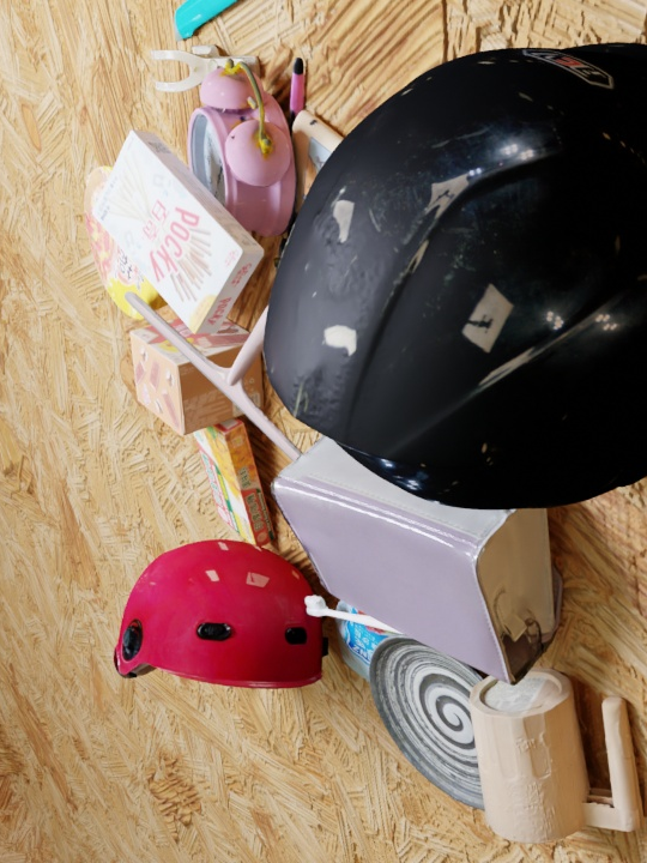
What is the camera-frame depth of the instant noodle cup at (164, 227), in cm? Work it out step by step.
Edges: (91, 173), (227, 319)
Actual size parallel to the image plane: about 18.2 cm
Size in pixels = sqrt((227 - 91)^2 + (319 - 173)^2) = 200 px
Focal length: about 1100 px
Depth = focal length * actual size / size in pixels = 1100 * 18.2 / 200 = 100.1 cm
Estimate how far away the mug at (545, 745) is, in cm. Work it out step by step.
Edges: (536, 668), (561, 839)
Actual size parallel to the image plane: about 12.9 cm
Size in pixels = sqrt((561 - 536)^2 + (839 - 668)^2) = 173 px
Depth = focal length * actual size / size in pixels = 1100 * 12.9 / 173 = 82.0 cm
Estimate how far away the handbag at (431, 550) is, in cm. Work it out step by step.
Edges: (274, 499), (557, 592)
Actual size parallel to the image plane: about 22.5 cm
Size in pixels = sqrt((557 - 274)^2 + (592 - 499)^2) = 298 px
Depth = focal length * actual size / size in pixels = 1100 * 22.5 / 298 = 83.1 cm
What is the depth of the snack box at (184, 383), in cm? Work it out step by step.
Edges: (133, 378), (263, 378)
Actual size parallel to the image plane: about 12.7 cm
Size in pixels = 263 - 133 = 130 px
Depth = focal length * actual size / size in pixels = 1100 * 12.7 / 130 = 107.5 cm
